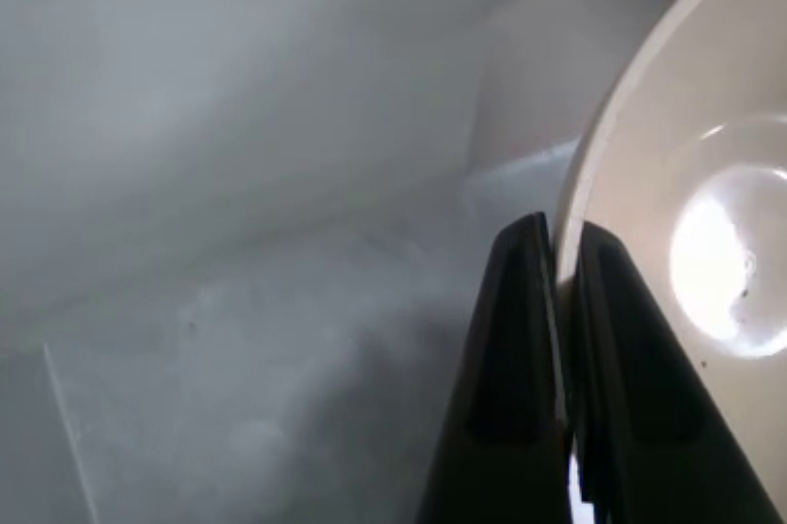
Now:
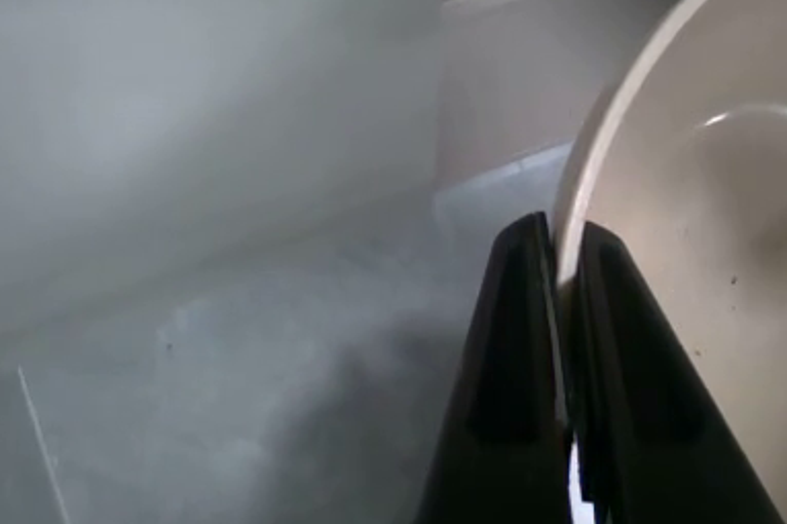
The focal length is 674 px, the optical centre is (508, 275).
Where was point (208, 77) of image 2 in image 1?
[255, 62]
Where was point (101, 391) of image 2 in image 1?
[123, 368]
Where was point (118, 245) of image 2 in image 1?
[150, 226]
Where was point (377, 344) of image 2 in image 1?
[397, 330]
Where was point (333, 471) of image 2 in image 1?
[351, 455]
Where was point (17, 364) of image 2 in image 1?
[41, 339]
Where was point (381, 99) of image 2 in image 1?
[422, 88]
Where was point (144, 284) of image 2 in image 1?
[171, 264]
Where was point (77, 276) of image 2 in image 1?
[107, 255]
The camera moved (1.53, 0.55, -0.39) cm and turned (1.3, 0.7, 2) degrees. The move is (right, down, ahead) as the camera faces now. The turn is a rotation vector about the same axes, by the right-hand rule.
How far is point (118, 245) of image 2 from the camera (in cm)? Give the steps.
Same point in image 1: (150, 226)
Lens distortion: small
Corrected for the turn = (150, 226) rotated by (-1.3, -0.7, -2) degrees = (139, 254)
Disparity in x = 139 - 118 = 21 px
Pixels from centre = 139 - 508 = -369 px
Depth = (focal length * move right - pixels from centre * move ahead) / disparity = (674 * 1.53 - (-369) * (-0.39)) / 21 = (1031.22 - 143.91) / 21 = 887.31 / 21 = 42.3 cm
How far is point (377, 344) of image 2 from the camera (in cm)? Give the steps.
Same point in image 1: (397, 330)
Lens distortion: small
Corrected for the turn = (397, 330) rotated by (-1.3, -0.7, -2) degrees = (391, 350)
Disparity in x = 391 - 377 = 14 px
Pixels from centre = 391 - 508 = -117 px
Depth = (focal length * move right - pixels from centre * move ahead) / disparity = (674 * 1.53 - (-117) * (-0.39)) / 14 = (1031.22 - 45.63) / 14 = 985.59 / 14 = 70.4 cm
